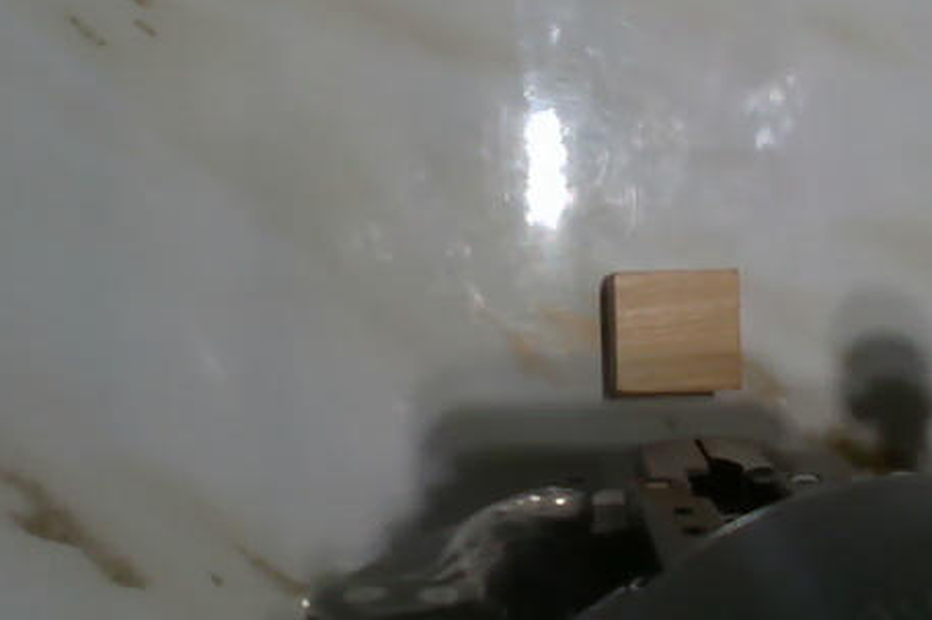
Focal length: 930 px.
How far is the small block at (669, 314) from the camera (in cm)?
22.3
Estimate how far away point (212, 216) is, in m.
0.251
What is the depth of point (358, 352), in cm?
25.0
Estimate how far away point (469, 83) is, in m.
0.253
